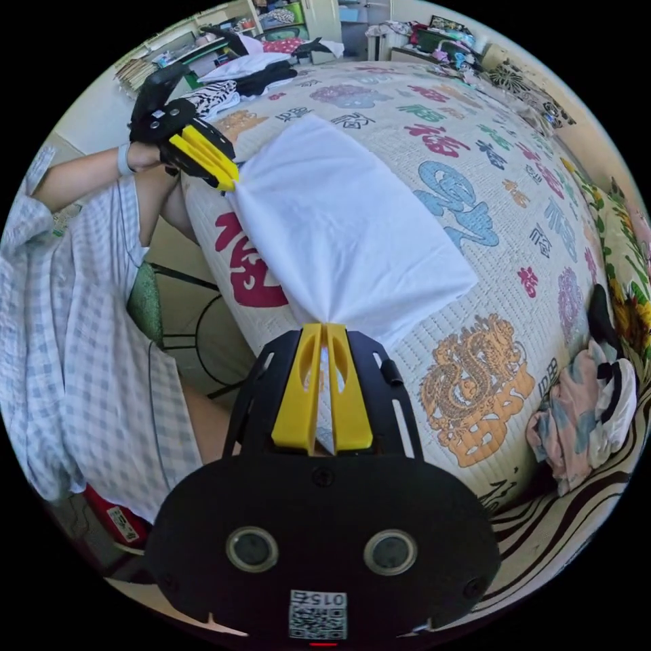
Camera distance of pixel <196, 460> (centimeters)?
12.6 cm
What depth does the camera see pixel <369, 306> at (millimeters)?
181 mm
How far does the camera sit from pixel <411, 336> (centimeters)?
18.3 cm
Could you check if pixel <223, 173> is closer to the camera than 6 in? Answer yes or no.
No
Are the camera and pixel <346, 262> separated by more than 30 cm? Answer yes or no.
No
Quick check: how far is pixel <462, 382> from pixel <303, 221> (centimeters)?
25.3 cm
